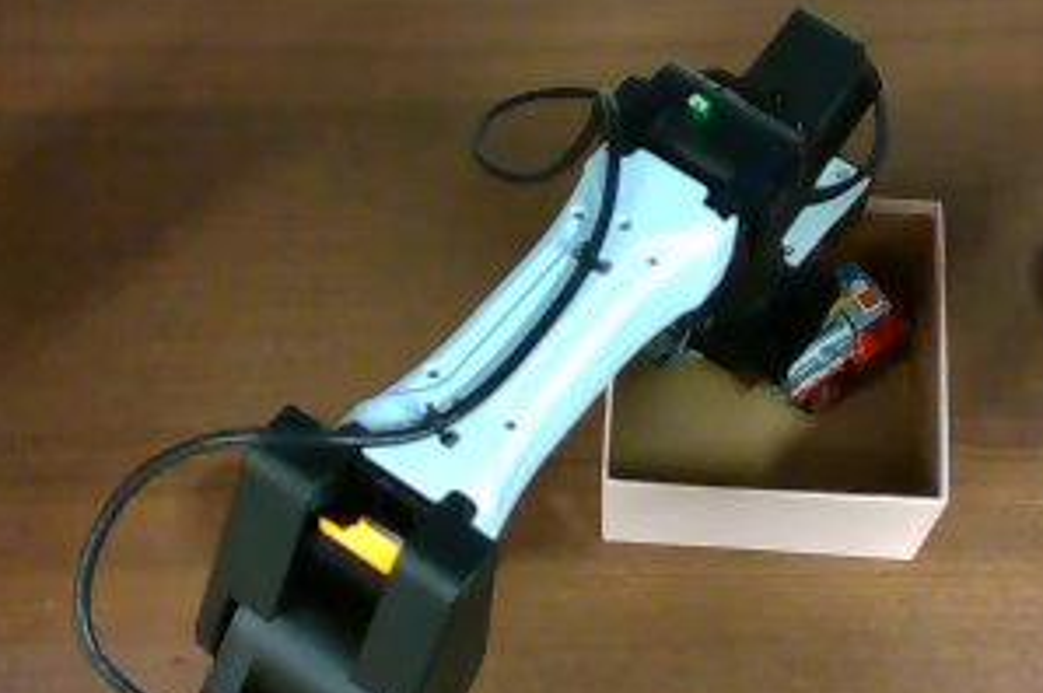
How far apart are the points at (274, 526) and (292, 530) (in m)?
0.007
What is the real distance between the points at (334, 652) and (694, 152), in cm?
23.8
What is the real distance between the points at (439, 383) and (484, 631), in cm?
9.2
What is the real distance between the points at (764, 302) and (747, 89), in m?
0.12
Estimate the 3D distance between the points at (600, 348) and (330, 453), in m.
0.11
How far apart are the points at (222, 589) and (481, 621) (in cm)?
9.4
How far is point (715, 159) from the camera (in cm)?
63.2
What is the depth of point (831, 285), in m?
0.81
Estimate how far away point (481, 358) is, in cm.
57.1
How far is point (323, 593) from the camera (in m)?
0.58
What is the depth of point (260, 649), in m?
0.58
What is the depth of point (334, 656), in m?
0.57
